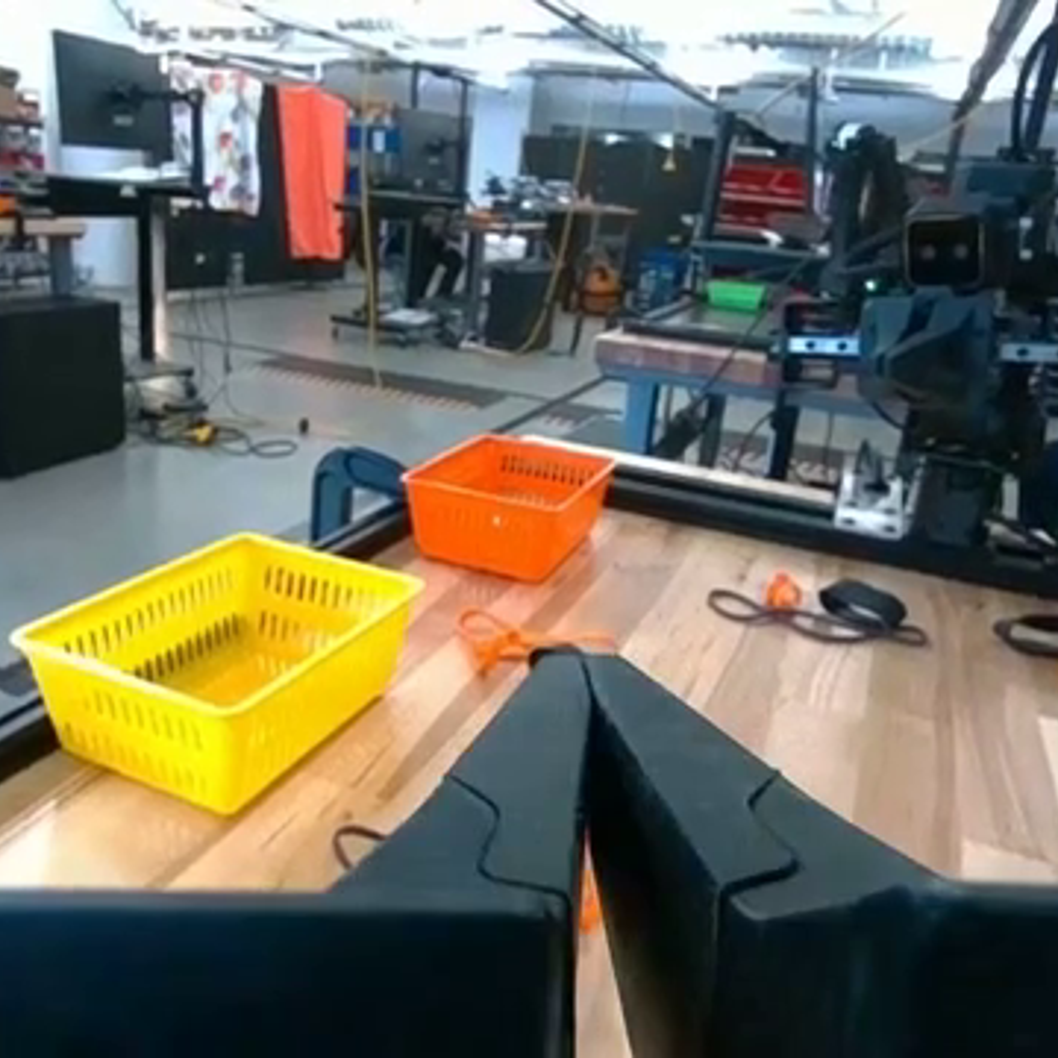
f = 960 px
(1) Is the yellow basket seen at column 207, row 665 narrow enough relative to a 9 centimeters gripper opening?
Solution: no
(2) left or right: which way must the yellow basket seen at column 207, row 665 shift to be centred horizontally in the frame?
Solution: right
